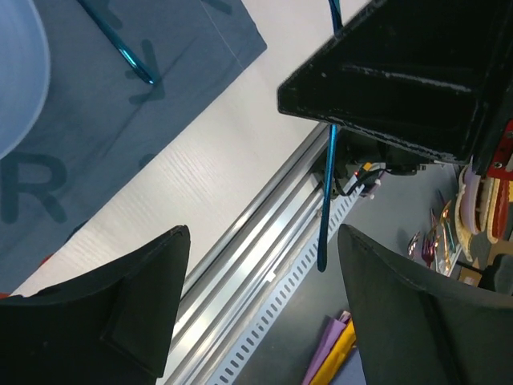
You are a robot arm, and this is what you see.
1. what sideways move puts the gripper in line with the plate near x=24, y=43?
7 in left
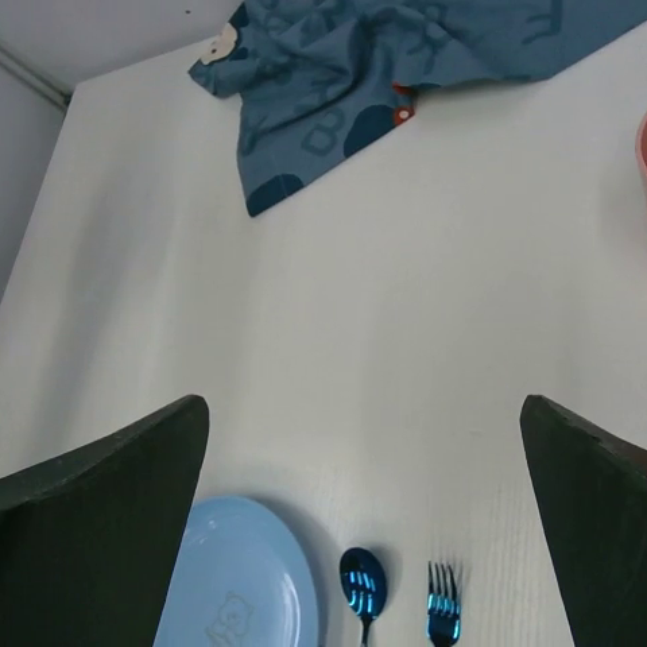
2. what sideways move puts the gripper in line with the plate near x=243, y=592?
4 in left
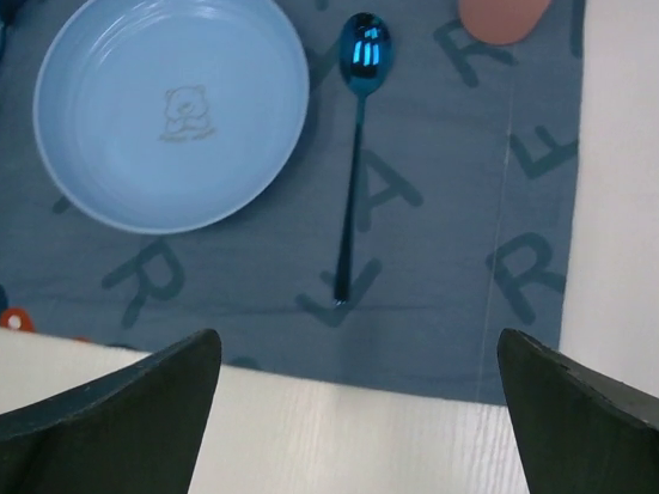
3. what sideways move puts the gripper in line with the plate near x=171, y=90?
6 in left
